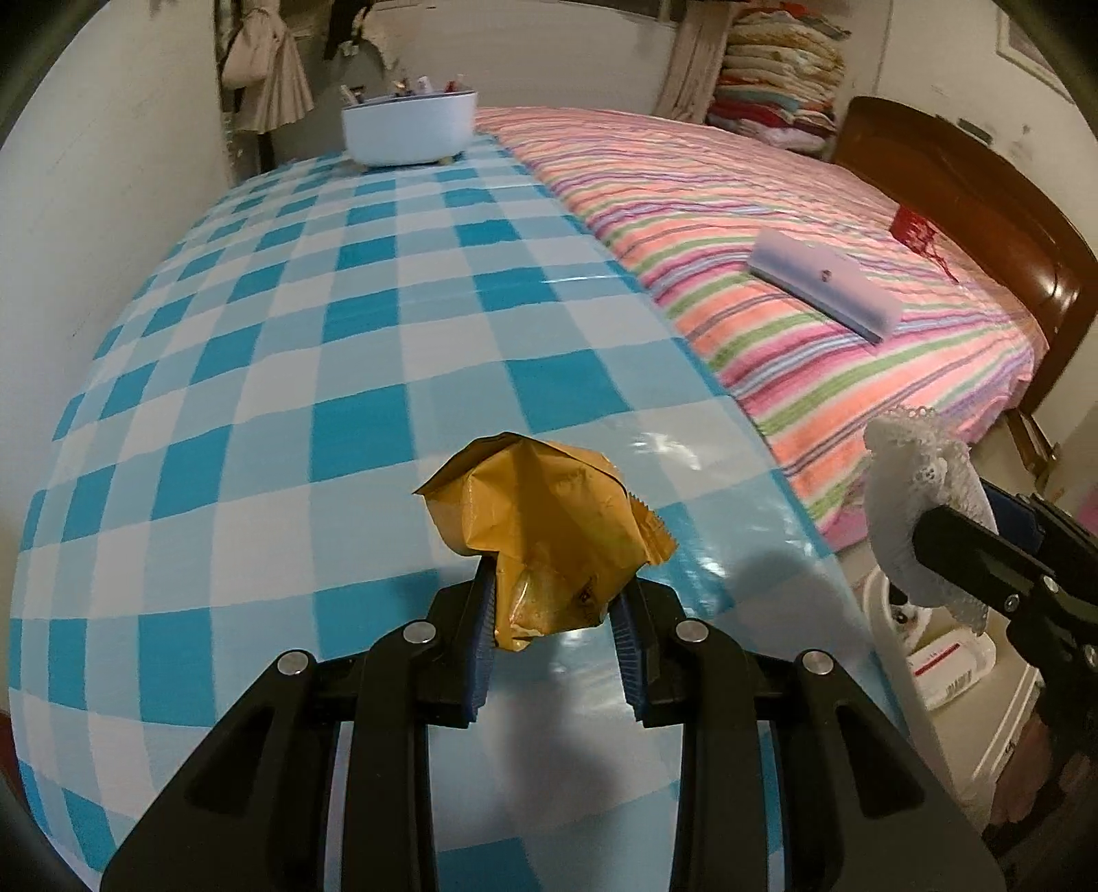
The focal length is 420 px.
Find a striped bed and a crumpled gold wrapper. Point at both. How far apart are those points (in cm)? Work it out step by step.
Striped bed: at (732, 303), depth ~ 30.8 cm
Crumpled gold wrapper: at (542, 528), depth ~ 10.3 cm
Gap in the image plane ~ 20.5 cm
Depth gap = 30.8 - 10.3 = 20.5 cm
Distance = sqrt(gap in the image plane**2 + depth gap**2) = sqrt(20.5**2 + 20.5**2) = 29.0 cm
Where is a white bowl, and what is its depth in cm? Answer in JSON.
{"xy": [407, 127], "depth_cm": 43.1}
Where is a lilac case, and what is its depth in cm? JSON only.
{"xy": [824, 285], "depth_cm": 28.2}
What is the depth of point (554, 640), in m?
0.14
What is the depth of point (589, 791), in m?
0.11
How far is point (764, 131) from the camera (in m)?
1.60
